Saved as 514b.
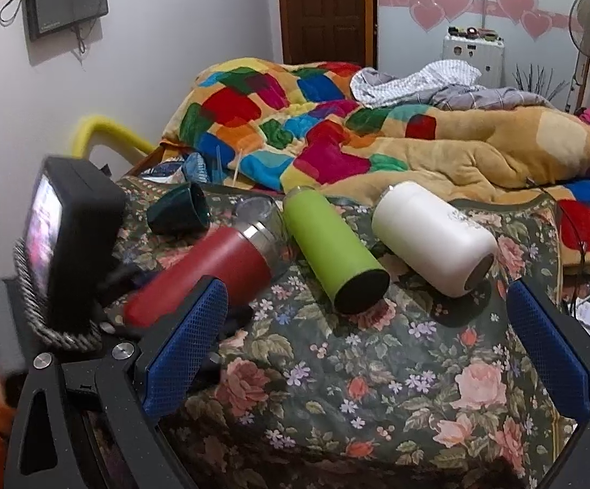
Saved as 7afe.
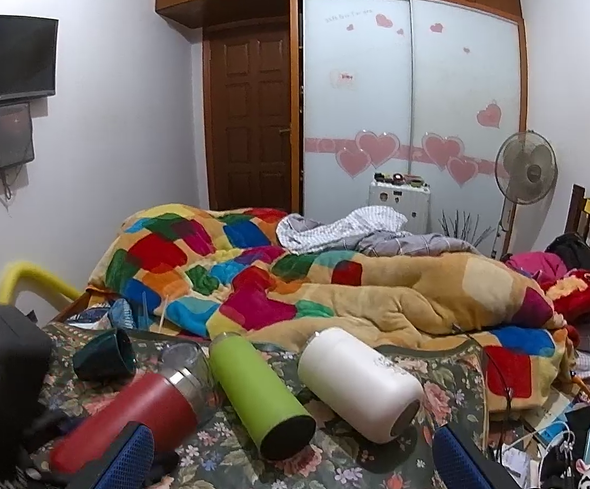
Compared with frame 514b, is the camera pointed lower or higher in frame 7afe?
higher
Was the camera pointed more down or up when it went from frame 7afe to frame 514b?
down
